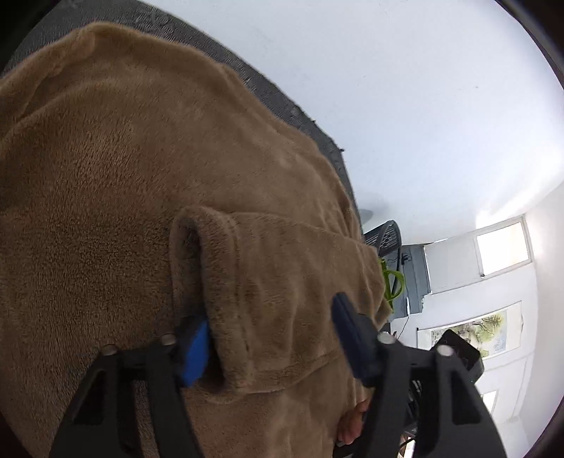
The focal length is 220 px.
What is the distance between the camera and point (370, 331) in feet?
0.267

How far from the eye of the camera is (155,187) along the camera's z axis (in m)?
0.110

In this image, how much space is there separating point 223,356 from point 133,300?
0.052 metres

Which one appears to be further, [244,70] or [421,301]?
[421,301]

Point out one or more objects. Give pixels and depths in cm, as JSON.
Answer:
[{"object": "folded cuffed sleeve", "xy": [254, 282], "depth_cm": 12.9}]

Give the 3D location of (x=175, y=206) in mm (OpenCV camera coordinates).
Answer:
(-62, -20, 119)

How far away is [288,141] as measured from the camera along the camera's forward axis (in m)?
0.256

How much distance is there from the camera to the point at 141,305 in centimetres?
8.9

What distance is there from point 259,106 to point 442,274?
3111mm

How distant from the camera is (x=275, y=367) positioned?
0.423 feet

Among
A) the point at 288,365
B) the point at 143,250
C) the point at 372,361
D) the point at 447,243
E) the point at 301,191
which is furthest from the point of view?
the point at 447,243

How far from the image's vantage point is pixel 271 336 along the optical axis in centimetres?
12.9

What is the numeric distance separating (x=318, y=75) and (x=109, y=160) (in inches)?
15.63

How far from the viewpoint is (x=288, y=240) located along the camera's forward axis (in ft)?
0.556

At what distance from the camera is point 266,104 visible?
0.953 feet

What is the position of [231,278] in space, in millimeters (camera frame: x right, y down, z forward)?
(-24, 19, 105)

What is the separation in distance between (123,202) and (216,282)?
0.216 feet

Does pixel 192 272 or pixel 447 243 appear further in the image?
pixel 447 243
